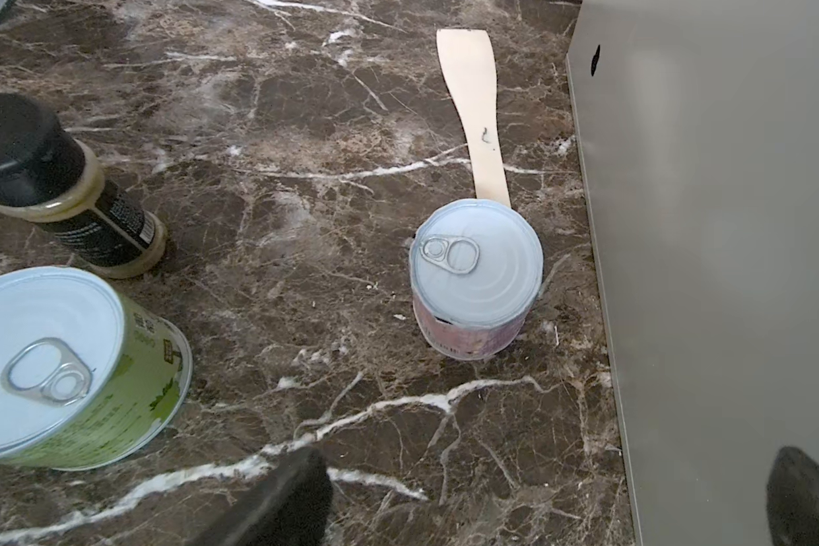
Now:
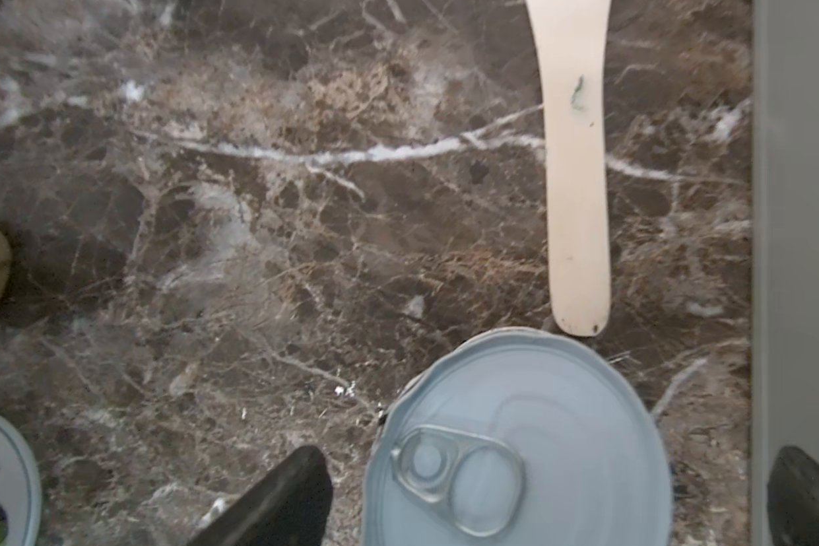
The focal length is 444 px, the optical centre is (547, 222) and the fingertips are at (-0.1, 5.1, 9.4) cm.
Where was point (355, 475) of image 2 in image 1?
[383, 328]
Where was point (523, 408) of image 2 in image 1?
[475, 228]
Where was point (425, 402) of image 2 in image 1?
[432, 227]
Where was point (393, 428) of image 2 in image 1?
[419, 237]
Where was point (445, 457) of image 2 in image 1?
[443, 246]
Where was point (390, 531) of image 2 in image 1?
[421, 276]
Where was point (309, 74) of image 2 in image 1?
[336, 136]
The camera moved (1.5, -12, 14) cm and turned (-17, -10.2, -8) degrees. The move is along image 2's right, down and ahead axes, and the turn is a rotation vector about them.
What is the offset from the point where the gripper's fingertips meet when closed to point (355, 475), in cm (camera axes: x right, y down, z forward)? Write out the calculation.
In image 1: (383, 328)
Lens distortion: small
Corrected for the turn = (383, 328) rotated by (17, 10.2, 8) degrees = (467, 176)
Disparity in y = 176 - 475 = -299 px
Pixels from centre = 176 - 222 = -46 px
Depth = (focal length * move down - pixels from centre * move ahead) / disparity = (444 * (-12) - (-46) * 14) / (-299) = (-5328 - (-644)) / (-299) = -4684 / (-299) = 15.7 cm
Right of the camera ≈ -6.8 cm
Down from the camera ≈ 8.4 cm
Offset = (right, down, depth) - fingertips = (-6.8, 8.4, 15.7) - (-0.1, 5.1, 9.4) = (-6.7, 3.3, 6.3) cm
Would closing now pinch that exact spot? no
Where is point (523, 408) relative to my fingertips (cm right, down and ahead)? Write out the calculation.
In image 1: (475, 228)
Lens distortion: small
Corrected for the turn = (475, 228) rotated by (17, 10.2, 8) degrees = (563, 89)
Disparity in y = 89 - 408 = -319 px
Pixels from centre = 89 - 222 = -133 px
Depth = (focal length * move down - pixels from centre * move ahead) / disparity = (444 * (-12) - (-133) * 14) / (-319) = (-5328 - (-1862)) / (-319) = -3466 / (-319) = 10.9 cm
Right of the camera ≈ -0.6 cm
Down from the camera ≈ 4.3 cm
Offset = (right, down, depth) - fingertips = (-0.6, 4.3, 10.9) - (-0.1, 5.1, 9.4) = (-0.5, -0.8, 1.5) cm
Would closing now pinch that exact spot? no
